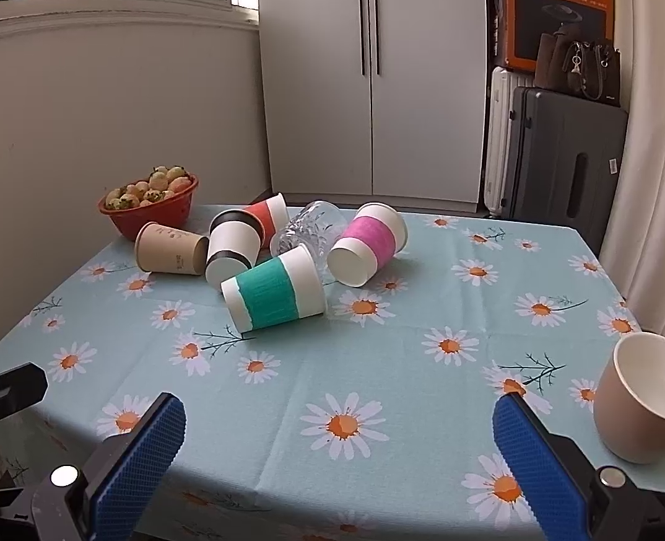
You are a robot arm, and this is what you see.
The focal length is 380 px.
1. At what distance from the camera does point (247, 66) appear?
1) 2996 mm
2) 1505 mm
2
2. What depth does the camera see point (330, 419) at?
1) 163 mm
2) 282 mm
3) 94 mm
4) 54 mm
2
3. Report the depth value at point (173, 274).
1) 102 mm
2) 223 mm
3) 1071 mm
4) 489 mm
4
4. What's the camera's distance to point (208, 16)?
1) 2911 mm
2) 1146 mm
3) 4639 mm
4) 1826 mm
2
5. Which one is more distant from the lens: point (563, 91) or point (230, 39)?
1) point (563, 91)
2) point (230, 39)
2
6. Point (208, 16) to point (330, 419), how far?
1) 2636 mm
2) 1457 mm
2
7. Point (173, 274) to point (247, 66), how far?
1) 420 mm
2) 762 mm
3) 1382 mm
3
